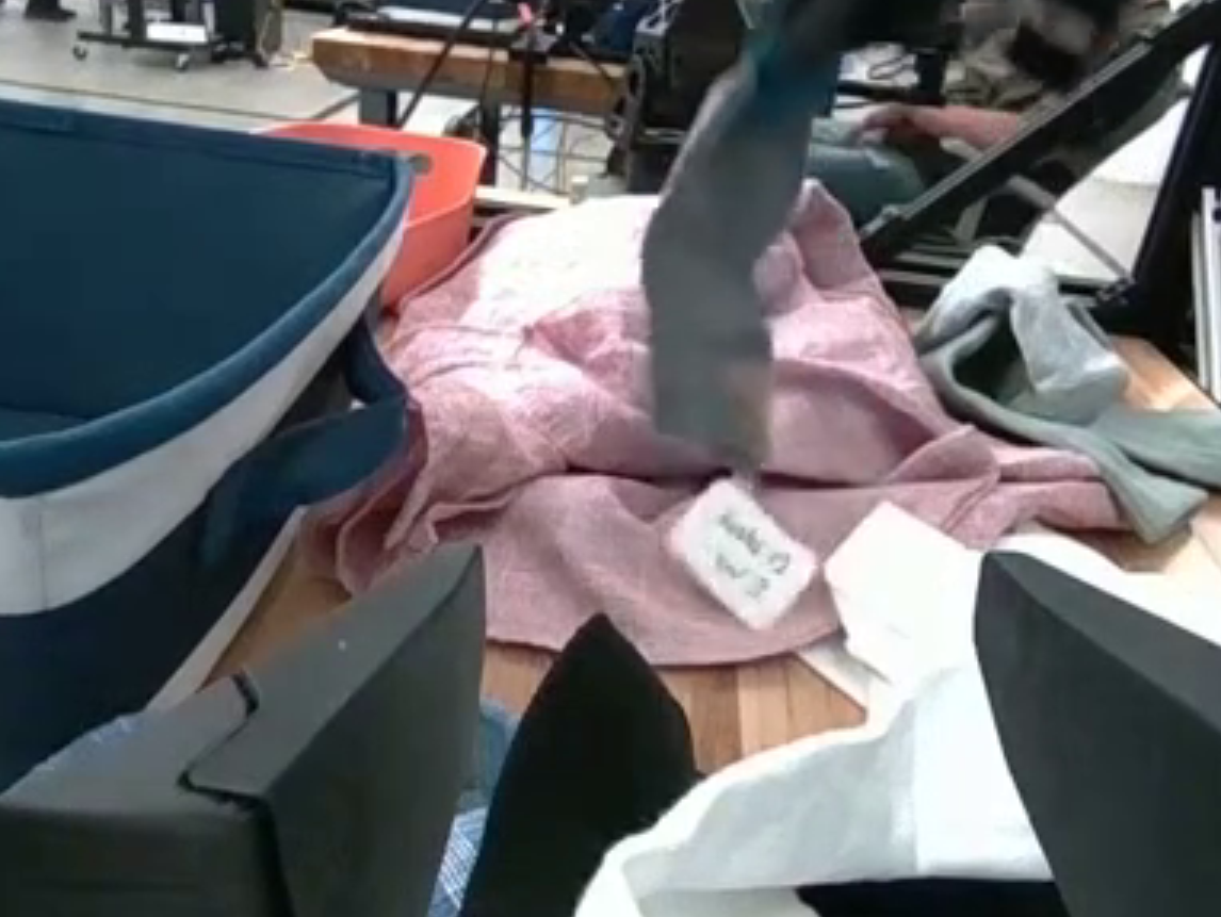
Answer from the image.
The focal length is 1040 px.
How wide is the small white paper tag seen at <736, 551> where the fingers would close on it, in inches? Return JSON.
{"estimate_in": 2.2}
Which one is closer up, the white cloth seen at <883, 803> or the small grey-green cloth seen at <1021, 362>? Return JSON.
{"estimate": "white cloth"}
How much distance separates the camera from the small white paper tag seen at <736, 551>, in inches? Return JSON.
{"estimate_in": 16.5}
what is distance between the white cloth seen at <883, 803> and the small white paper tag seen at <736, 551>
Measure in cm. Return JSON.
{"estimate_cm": 22.0}
